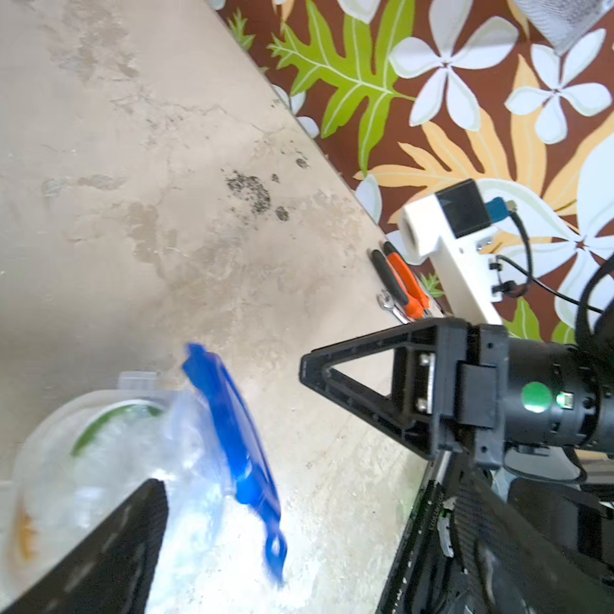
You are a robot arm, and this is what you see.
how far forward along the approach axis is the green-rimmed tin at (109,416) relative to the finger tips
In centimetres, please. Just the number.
3.8
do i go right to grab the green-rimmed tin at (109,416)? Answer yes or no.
no
